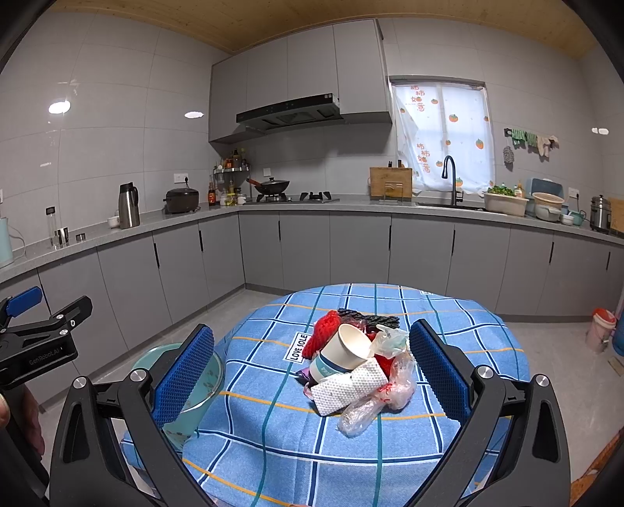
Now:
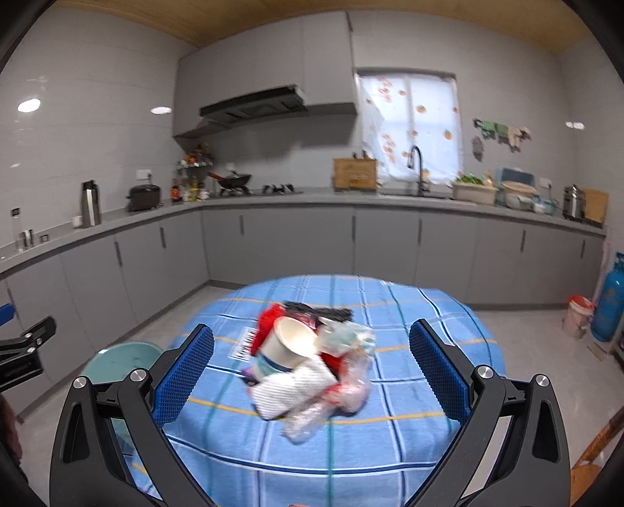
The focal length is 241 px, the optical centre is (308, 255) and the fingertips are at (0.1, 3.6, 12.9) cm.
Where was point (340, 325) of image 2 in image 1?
[394, 331]
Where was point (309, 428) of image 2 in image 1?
[362, 423]
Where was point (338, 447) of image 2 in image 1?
[386, 440]
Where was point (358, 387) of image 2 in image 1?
[406, 387]
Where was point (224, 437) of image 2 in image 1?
[283, 432]
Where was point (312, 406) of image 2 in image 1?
[366, 403]
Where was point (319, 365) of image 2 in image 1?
[374, 366]
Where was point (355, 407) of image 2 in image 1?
[401, 405]
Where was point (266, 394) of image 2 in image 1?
[326, 393]
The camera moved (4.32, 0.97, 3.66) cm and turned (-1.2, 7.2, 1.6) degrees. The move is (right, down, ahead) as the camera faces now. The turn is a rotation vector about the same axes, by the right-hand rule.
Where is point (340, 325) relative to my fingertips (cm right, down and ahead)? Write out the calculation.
Match in image 1: (394, 331)
Lens distortion: too large to triangulate
Depth ≈ 28.9 cm
Right of the camera ≈ 4.0 cm
Down from the camera ≈ 8.8 cm
From the fingertips = (right, down, depth) - fingertips = (4.0, 8.8, 28.9) - (0.1, 3.6, 12.9) = (3.9, 5.2, 16.0) cm
Between the fingers? no
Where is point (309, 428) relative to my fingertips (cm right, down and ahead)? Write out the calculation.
Match in image 1: (362, 423)
Lens distortion: too large to triangulate
Depth ≈ 22.8 cm
Right of the camera ≈ 0.1 cm
Down from the camera ≈ 20.3 cm
From the fingertips = (right, down, depth) - fingertips = (0.1, 20.3, 22.8) - (0.1, 3.6, 12.9) = (0.0, 16.7, 9.9) cm
Between the fingers? no
